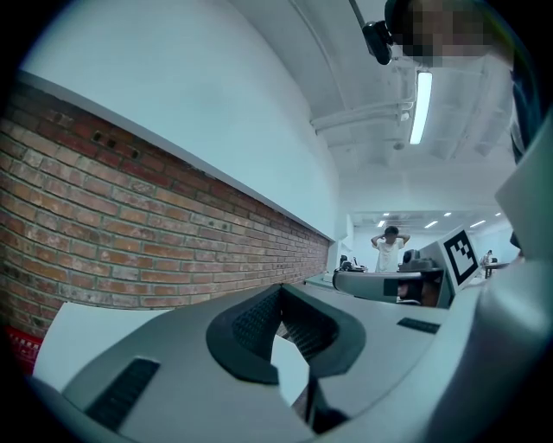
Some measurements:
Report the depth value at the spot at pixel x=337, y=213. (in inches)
The distance from the camera to the spot at pixel x=337, y=213 is 105.2 inches.
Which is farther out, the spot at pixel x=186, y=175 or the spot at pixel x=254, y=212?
Between the spot at pixel x=254, y=212 and the spot at pixel x=186, y=175, the one that lies farther from the camera is the spot at pixel x=254, y=212.
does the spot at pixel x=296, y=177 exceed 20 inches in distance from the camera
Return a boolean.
True
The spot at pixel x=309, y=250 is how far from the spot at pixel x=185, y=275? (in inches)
The Euclidean distance from the spot at pixel x=185, y=275 to the spot at pixel x=309, y=250 measures 59.9 inches.
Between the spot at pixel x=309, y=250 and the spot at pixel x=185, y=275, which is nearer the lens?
Depth-wise, of the spot at pixel x=185, y=275 and the spot at pixel x=309, y=250, the nearer is the spot at pixel x=185, y=275.
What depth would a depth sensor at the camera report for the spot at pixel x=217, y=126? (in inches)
The depth of the spot at pixel x=217, y=126 is 19.6 inches.
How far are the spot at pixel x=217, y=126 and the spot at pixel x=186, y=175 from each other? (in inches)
In the real scene, the spot at pixel x=217, y=126 and the spot at pixel x=186, y=175 are separated by 10.6 inches, point to point.
